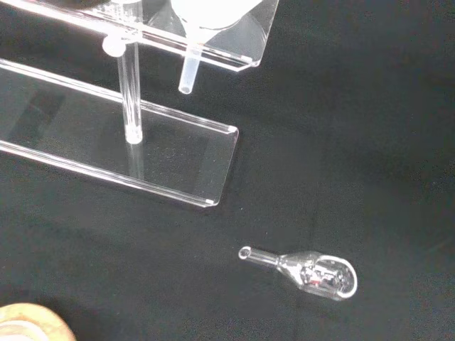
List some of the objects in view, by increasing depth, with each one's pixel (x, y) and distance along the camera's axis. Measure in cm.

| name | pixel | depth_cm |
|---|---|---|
| round wooden object | [55, 328] | 32.2 |
| clear glass flask | [333, 278] | 39.2 |
| clear acrylic stand | [124, 138] | 43.8 |

